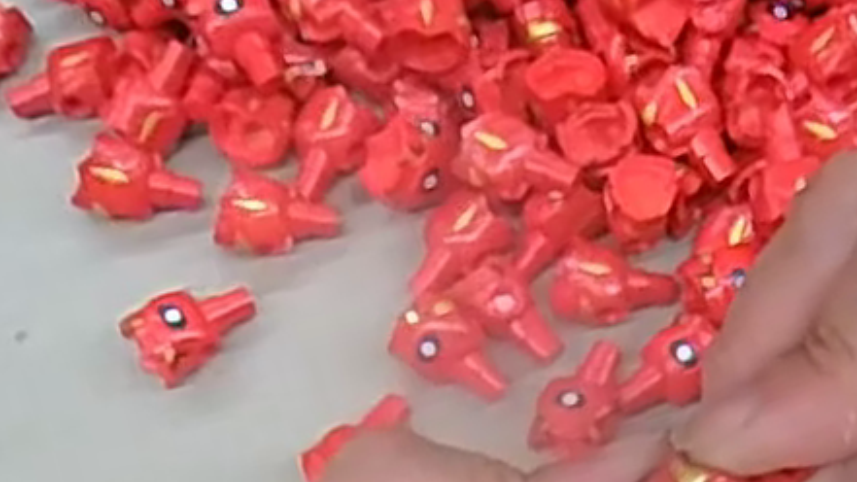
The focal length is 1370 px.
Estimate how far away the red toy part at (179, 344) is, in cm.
28.8
